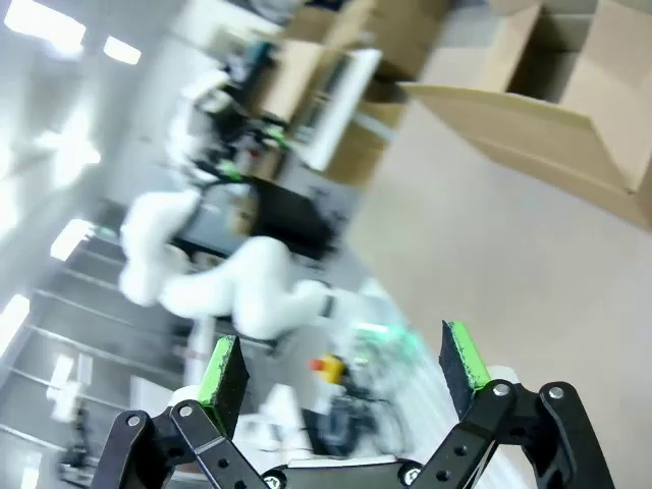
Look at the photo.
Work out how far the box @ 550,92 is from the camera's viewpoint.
50.9 cm or so.
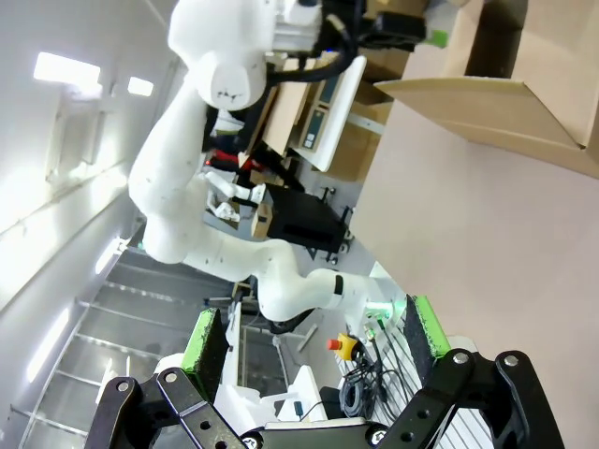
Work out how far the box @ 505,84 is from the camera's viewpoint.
25.1 cm or so.
